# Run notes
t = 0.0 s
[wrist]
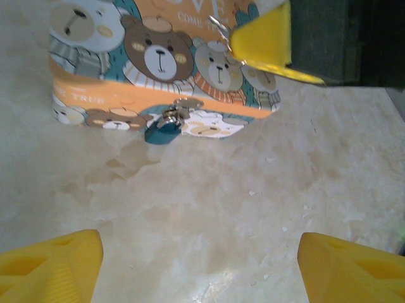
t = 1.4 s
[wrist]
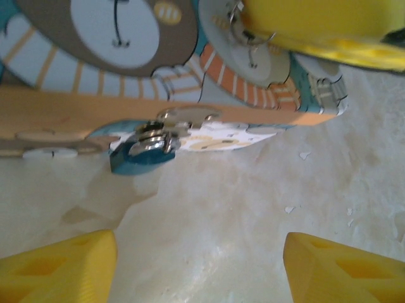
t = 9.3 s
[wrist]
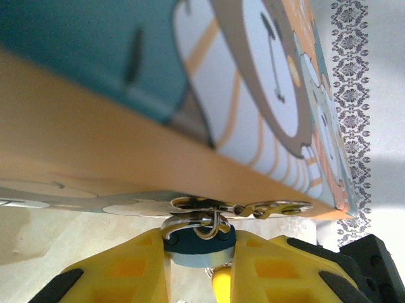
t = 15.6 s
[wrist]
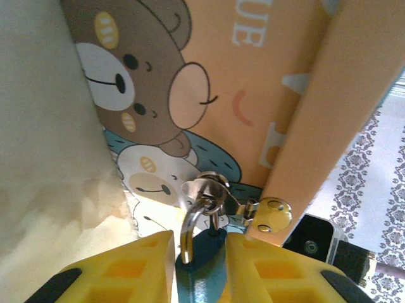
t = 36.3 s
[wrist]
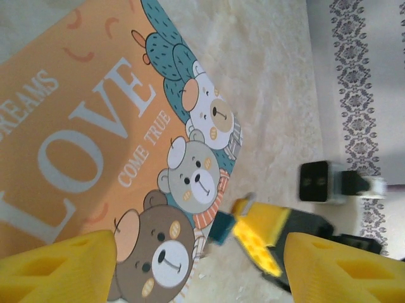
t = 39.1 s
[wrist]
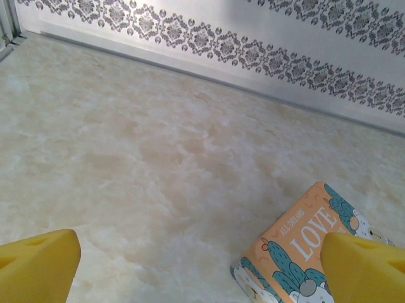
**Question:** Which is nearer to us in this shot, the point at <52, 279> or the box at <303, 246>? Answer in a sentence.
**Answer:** Of the two, the point at <52, 279> and the box at <303, 246>, the one nearest the camera is the point at <52, 279>.

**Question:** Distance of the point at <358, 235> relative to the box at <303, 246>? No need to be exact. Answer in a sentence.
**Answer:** The box at <303, 246> and the point at <358, 235> are 90 millimetres apart.

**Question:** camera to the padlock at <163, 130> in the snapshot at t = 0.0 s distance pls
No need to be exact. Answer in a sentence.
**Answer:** From the lens, the padlock at <163, 130> in the snapshot at t = 0.0 s is about 204 millimetres away.

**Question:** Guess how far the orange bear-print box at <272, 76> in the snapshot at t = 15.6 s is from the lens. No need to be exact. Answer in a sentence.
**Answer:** The camera sees the orange bear-print box at <272, 76> in the snapshot at t = 15.6 s at a depth of 54 millimetres.

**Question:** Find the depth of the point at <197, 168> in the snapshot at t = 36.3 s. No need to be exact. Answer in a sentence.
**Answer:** From the lens, the point at <197, 168> in the snapshot at t = 36.3 s is about 150 millimetres away.

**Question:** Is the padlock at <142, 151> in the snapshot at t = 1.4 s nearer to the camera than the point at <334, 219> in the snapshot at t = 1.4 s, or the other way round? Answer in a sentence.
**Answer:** From the camera's viewpoint, the closer of the point at <334, 219> in the snapshot at t = 1.4 s and the padlock at <142, 151> in the snapshot at t = 1.4 s is the padlock at <142, 151> in the snapshot at t = 1.4 s.

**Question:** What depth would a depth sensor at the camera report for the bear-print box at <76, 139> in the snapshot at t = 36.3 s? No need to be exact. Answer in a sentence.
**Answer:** The bear-print box at <76, 139> in the snapshot at t = 36.3 s lies at roughly 99 millimetres from the camera.

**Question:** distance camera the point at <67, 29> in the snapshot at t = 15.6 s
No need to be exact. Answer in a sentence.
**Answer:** The picture puts the point at <67, 29> in the snapshot at t = 15.6 s at a depth of 63 millimetres.

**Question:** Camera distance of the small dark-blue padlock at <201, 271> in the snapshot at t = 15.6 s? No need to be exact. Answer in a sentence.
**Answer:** The range from the camera to the small dark-blue padlock at <201, 271> in the snapshot at t = 15.6 s is 82 millimetres.

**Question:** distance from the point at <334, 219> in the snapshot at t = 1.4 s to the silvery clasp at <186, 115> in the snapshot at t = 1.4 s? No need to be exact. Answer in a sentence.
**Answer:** The vector from the point at <334, 219> in the snapshot at t = 1.4 s to the silvery clasp at <186, 115> in the snapshot at t = 1.4 s has a length of 187 millimetres.

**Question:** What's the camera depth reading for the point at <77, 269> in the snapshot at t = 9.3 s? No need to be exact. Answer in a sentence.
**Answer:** The depth of the point at <77, 269> in the snapshot at t = 9.3 s is 64 millimetres.

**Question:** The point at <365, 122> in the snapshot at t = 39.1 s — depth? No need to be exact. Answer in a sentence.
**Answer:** Measured from the camera, the point at <365, 122> in the snapshot at t = 39.1 s is 684 millimetres away.

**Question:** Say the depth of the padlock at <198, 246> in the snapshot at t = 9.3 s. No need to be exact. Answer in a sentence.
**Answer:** The estimated depth of the padlock at <198, 246> in the snapshot at t = 9.3 s from the camera is 82 millimetres.

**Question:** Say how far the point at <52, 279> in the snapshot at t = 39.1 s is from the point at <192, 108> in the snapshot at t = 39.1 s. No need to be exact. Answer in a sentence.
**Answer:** In the real scene, the point at <52, 279> in the snapshot at t = 39.1 s and the point at <192, 108> in the snapshot at t = 39.1 s are separated by 435 millimetres, point to point.

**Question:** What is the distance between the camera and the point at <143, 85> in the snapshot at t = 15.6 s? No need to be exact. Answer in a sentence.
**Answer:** The point at <143, 85> in the snapshot at t = 15.6 s is at a depth of 68 millimetres.

